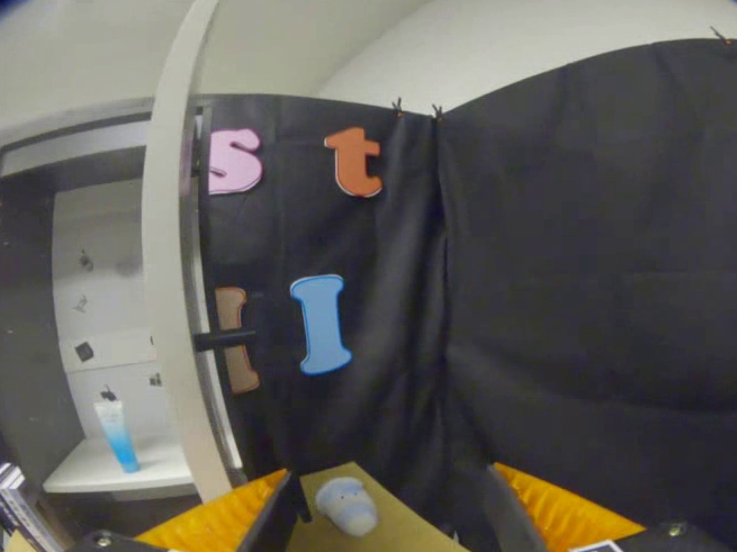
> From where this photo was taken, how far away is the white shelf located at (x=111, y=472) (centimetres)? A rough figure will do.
approximately 40 centimetres
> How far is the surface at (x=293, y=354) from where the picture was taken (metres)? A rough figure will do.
approximately 0.98 metres
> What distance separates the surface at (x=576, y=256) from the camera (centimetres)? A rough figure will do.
approximately 79 centimetres
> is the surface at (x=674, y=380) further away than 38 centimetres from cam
yes
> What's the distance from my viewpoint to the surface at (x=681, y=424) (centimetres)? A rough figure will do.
approximately 51 centimetres
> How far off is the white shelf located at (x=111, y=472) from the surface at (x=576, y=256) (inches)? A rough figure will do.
approximately 42 inches
